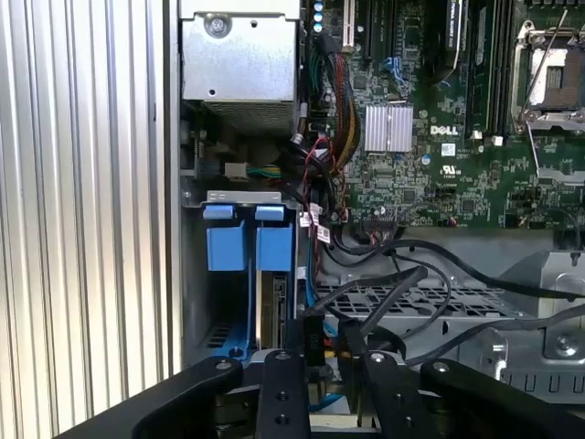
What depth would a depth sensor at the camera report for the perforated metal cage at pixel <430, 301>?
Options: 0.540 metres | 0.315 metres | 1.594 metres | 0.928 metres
0.315 metres
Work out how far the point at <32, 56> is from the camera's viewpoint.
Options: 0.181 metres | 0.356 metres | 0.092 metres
0.356 metres
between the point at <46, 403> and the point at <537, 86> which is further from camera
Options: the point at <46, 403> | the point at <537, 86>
the point at <46, 403>
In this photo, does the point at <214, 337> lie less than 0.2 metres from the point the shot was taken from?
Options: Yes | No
No
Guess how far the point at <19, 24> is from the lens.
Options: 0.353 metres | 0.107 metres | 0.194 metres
0.353 metres
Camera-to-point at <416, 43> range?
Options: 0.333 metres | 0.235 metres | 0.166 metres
0.333 metres
